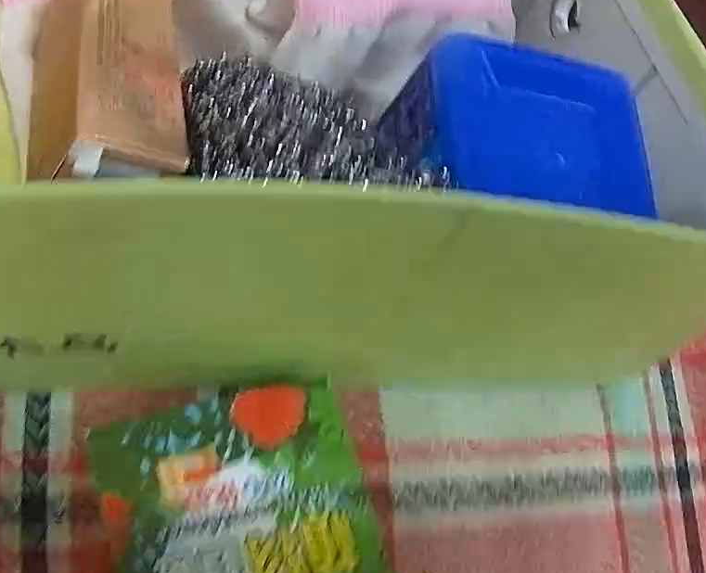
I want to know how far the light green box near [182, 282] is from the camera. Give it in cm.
12.0
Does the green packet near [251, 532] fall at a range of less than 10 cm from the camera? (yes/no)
No.
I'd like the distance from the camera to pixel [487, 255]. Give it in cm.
12.5
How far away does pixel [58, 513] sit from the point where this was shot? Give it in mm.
147
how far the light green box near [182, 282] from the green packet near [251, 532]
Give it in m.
0.058
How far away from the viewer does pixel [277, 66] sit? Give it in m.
0.170
